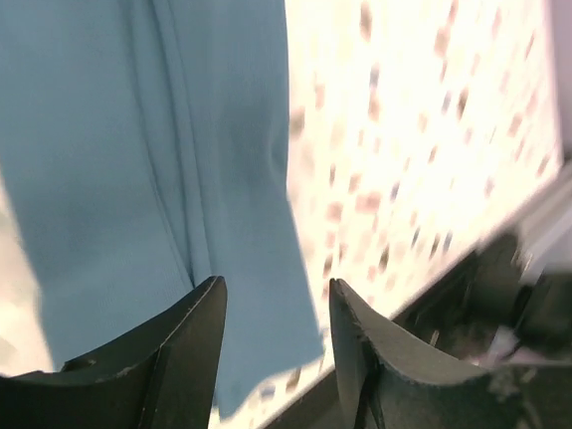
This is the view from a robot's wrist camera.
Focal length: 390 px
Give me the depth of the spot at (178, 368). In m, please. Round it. 0.09 m or so.
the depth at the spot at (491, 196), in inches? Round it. I'd say 18 in.
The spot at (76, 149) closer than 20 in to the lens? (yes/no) yes
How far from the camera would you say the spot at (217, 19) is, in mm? Somewhere near 258 mm.
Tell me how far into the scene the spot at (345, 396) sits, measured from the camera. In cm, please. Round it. I'd say 10 cm.
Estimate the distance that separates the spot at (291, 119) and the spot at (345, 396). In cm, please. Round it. 23 cm
